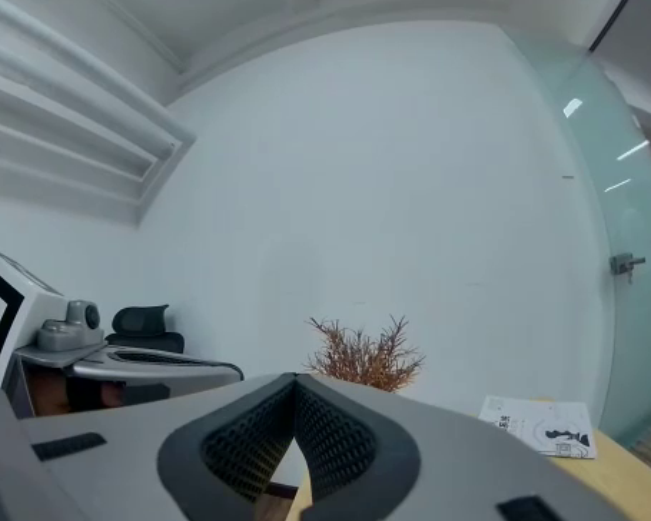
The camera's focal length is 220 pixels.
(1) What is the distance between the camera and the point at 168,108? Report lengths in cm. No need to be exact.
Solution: 116 cm
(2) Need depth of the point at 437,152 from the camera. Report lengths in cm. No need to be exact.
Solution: 77 cm
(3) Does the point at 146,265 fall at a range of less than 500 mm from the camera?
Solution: no
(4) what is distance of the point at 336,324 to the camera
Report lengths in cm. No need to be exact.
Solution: 78 cm
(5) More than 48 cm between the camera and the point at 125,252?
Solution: yes
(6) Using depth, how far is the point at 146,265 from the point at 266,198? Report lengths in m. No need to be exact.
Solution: 0.86 m
